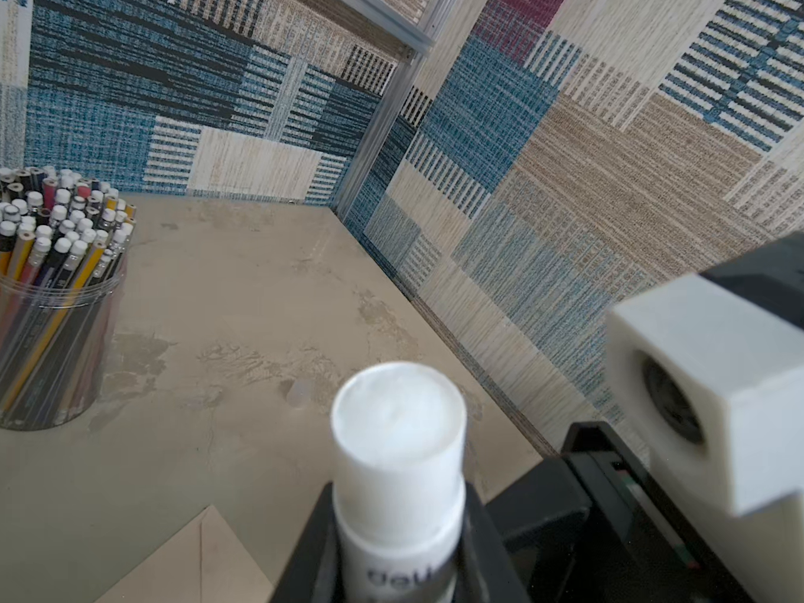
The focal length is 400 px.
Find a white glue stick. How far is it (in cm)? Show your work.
Position in the image: (396, 407)
Opposite edges: (334, 503), (464, 503)
Size in pixels = 464 - 334 = 130 px
Physical size ~ 2.3 cm
Depth = focal length * physical size / size in pixels = 400 * 2.3 / 130 = 7.1 cm
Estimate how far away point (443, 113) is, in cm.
78.4
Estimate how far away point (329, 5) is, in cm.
65.0
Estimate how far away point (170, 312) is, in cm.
47.6
